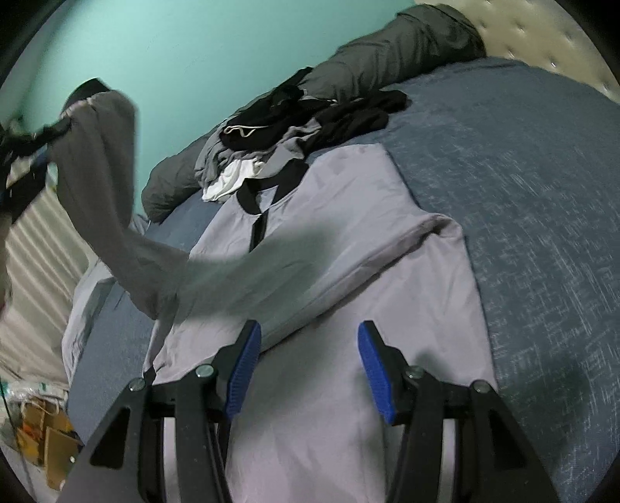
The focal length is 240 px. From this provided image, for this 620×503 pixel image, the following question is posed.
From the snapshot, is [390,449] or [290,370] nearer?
[390,449]

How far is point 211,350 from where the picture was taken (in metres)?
0.253

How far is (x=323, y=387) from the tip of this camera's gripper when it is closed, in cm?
6.9

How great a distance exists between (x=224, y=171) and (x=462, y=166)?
60.8 centimetres

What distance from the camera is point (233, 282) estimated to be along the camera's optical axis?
31.0cm

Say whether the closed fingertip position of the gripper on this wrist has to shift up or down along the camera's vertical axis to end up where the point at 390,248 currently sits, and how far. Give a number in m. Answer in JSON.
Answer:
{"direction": "up", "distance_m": 0.052}

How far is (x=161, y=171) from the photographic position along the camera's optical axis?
859 millimetres

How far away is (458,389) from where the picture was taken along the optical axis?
0.221ft

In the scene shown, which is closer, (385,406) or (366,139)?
(385,406)

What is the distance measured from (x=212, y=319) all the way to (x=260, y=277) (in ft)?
0.292

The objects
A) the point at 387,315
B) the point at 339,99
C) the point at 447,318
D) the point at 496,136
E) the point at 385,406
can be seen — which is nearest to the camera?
the point at 385,406

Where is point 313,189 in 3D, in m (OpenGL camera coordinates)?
(0.004, 0.115, -0.341)

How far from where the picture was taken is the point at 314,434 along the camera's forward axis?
14.4 cm

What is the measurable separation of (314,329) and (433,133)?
1.193 feet

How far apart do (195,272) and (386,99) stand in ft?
1.898

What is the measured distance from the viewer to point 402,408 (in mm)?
63

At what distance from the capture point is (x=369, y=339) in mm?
100

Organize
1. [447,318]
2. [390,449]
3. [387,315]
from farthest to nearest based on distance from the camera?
1. [387,315]
2. [447,318]
3. [390,449]

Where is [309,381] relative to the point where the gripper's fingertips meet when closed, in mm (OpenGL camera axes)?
(-2, -58, -50)

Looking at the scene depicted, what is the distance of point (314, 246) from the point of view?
262 millimetres

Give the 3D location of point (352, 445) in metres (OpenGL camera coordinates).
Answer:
(0.028, -0.121, -0.125)

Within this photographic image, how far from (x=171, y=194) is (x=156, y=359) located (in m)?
0.813

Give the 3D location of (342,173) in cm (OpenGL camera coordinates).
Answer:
(4.6, 13.3, -32.1)

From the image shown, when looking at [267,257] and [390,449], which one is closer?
[390,449]

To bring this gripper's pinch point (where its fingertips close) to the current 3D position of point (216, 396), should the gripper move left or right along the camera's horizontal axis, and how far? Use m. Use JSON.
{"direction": "left", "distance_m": 0.033}

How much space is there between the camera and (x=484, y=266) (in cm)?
15.8

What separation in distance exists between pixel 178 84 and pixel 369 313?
52.50 inches
